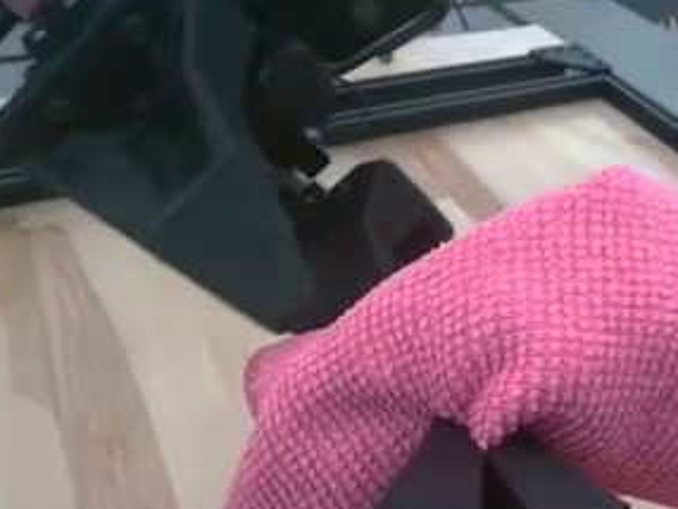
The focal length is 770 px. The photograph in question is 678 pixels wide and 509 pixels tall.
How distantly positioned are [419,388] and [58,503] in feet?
1.102

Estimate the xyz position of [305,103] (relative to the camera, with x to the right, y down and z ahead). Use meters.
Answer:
(-0.009, -0.045, 0.235)

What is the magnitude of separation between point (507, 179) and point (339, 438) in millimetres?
551

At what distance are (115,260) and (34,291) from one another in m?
0.055

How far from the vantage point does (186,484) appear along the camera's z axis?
39.2cm

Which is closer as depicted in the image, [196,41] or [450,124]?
[196,41]

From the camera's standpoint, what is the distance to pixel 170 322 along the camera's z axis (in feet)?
1.606

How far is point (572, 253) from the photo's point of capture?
107mm

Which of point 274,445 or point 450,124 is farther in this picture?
point 450,124

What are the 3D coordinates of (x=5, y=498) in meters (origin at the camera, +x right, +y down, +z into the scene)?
(-0.163, 0.120, 0.384)

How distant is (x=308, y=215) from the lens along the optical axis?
0.236 meters

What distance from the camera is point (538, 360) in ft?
0.318

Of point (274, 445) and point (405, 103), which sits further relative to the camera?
point (405, 103)

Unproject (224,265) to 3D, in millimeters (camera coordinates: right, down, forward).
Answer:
(-23, 2, 163)

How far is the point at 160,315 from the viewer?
49.3 centimetres

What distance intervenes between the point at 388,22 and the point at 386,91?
483 millimetres

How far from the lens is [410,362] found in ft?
0.331

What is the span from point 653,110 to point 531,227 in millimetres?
665

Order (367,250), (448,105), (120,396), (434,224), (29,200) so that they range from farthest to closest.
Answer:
(448,105), (29,200), (120,396), (434,224), (367,250)

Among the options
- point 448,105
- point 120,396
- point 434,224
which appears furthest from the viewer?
point 448,105

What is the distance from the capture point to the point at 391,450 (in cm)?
10.2

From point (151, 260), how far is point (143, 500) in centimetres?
19.6

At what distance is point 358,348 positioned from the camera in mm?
105
